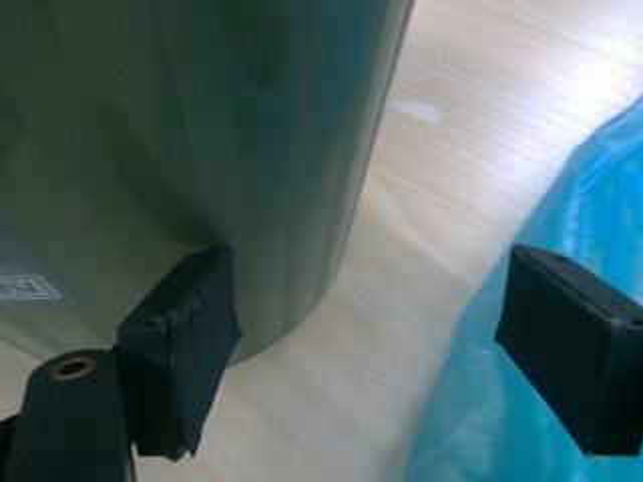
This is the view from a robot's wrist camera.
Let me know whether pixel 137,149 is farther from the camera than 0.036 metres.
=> Yes
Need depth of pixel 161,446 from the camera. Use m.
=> 0.067
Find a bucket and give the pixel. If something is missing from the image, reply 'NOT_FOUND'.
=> 155,121
